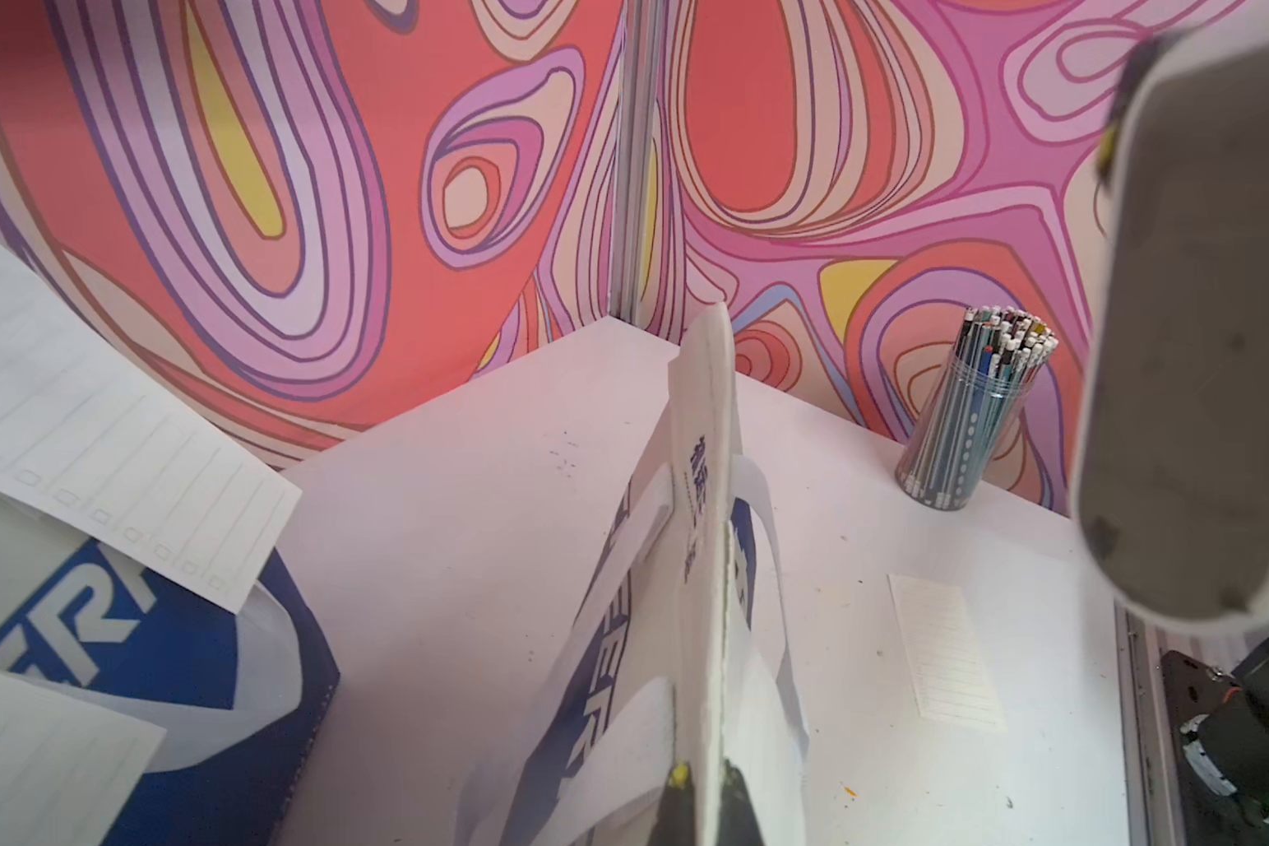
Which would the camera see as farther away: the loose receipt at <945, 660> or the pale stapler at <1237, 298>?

loose receipt

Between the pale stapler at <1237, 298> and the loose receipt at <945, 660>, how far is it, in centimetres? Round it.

45

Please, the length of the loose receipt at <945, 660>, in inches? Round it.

5

